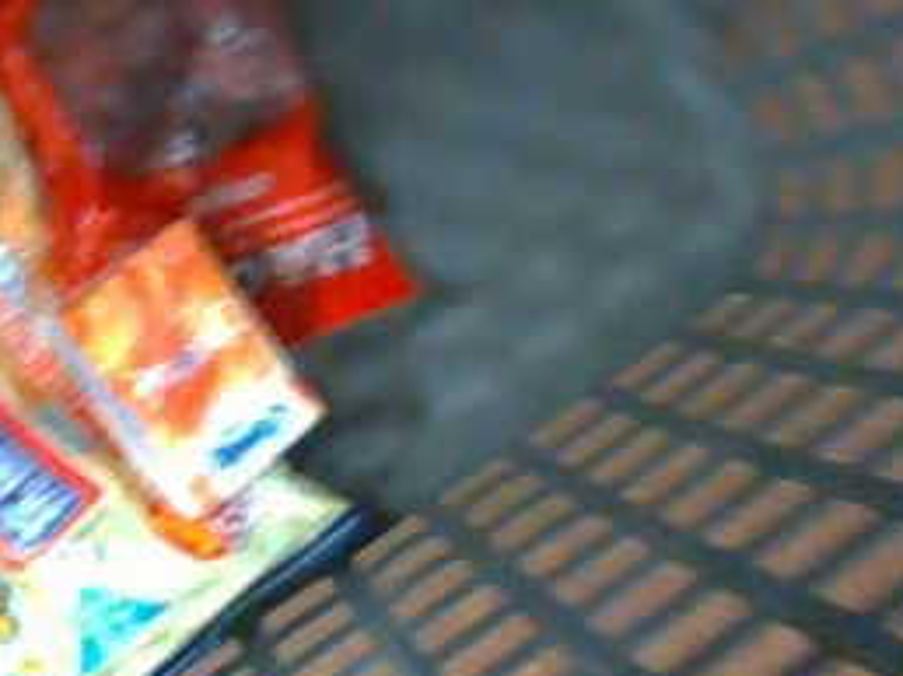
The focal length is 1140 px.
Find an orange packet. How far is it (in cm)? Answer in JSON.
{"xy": [166, 327], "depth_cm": 32.5}
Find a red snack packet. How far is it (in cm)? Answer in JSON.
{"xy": [117, 1], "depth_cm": 34.8}
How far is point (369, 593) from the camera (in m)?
0.353
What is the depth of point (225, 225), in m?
0.361
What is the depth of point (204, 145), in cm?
35.8
